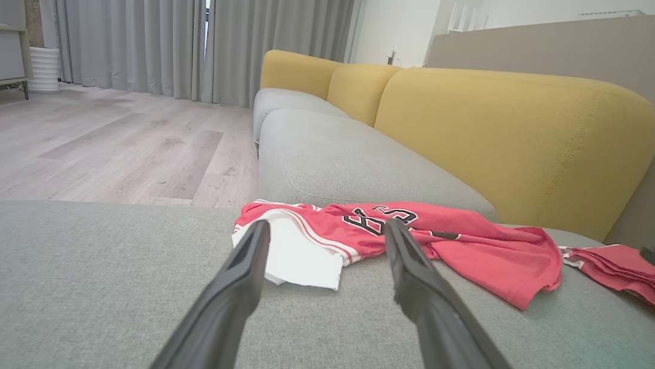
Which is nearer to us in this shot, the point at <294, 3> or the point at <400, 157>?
point at <400, 157>
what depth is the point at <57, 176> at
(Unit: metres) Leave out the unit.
1.128
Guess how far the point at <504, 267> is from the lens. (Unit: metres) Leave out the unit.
0.322
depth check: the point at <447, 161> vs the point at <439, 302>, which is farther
point at <447, 161>
